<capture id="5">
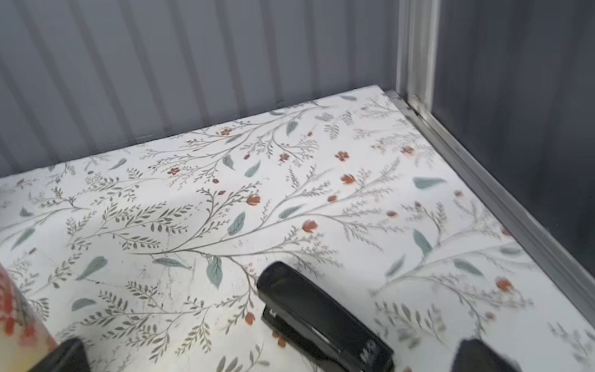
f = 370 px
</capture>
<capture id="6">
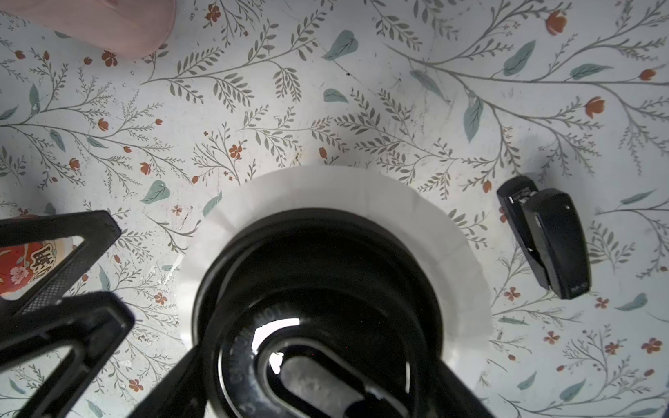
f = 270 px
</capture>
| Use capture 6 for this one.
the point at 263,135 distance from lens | 10.3in |
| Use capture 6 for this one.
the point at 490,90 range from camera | 10.0in |
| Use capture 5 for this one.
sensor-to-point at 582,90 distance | 12.4in |
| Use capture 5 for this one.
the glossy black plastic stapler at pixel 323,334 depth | 10.0in |
